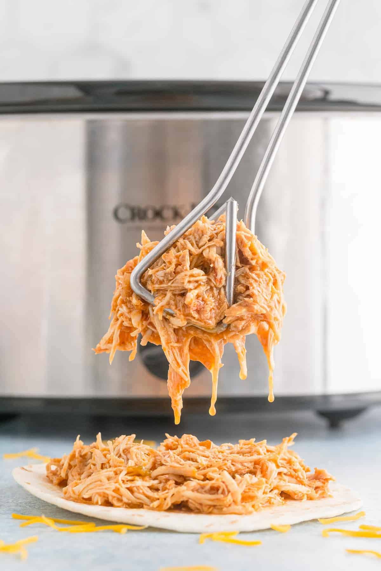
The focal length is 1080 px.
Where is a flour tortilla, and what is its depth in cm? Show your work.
Location: (192, 521)
Edge pixels: (15, 478), (357, 507)
Span in pixels = sqrt((357 - 15)^2 + (507 - 478)^2) = 343 px
Physical span: about 15.4 cm
Depth = focal length * physical span / span in pixels = 1080 * 15.4 / 343 = 48.5 cm
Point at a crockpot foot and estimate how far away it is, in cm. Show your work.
Location: (340, 415)
Edge pixels: (320, 415), (365, 410)
Span in pixels = sqrt((365 - 320)^2 + (415 - 410)^2) = 45 px
Physical span: about 3.0 cm
Depth = focal length * physical span / span in pixels = 1080 * 3.0 / 45 = 72.0 cm
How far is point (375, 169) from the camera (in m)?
0.671
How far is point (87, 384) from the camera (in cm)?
66.6
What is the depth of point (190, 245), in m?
0.511
